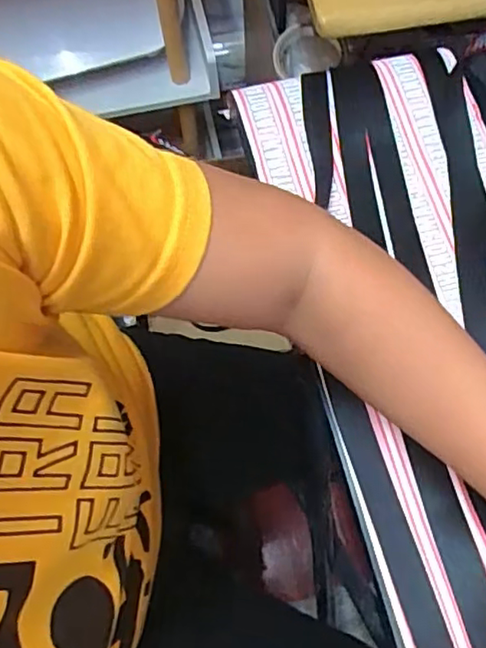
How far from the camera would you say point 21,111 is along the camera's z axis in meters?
0.233

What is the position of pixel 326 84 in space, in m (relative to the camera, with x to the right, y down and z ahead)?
(0.079, -0.217, 0.564)

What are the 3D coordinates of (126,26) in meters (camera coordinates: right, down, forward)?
(-0.162, -0.421, 0.898)

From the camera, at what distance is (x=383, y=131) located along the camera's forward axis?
0.542 meters

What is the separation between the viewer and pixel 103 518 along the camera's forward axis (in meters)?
0.296

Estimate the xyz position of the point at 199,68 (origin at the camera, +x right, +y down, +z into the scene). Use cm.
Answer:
(-5.9, -37.0, 91.2)

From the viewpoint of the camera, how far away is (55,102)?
0.812 ft

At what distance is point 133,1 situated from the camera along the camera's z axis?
0.872 meters

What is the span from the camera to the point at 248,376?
0.647 m

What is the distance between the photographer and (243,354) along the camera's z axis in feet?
2.209

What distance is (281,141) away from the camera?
1.759ft

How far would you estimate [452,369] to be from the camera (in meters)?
0.330
